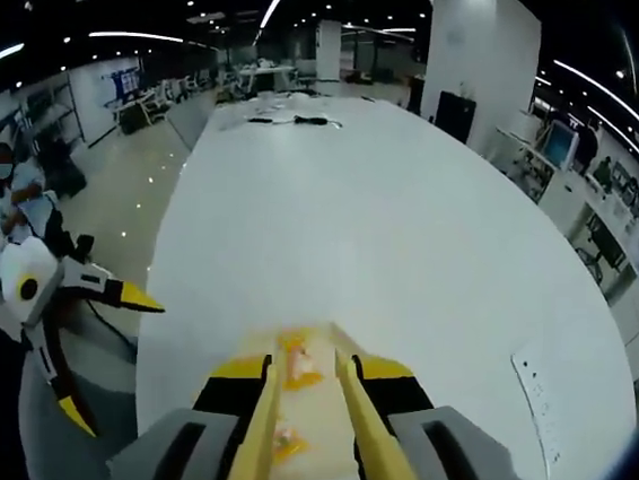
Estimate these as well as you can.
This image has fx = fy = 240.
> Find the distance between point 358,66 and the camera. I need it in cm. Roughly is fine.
442 cm
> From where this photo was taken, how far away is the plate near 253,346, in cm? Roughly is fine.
27 cm
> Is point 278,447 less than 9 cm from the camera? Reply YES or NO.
NO
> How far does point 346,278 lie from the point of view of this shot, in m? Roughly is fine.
0.38 m
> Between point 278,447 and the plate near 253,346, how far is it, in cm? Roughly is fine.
13 cm
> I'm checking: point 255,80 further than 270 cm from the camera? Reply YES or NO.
YES
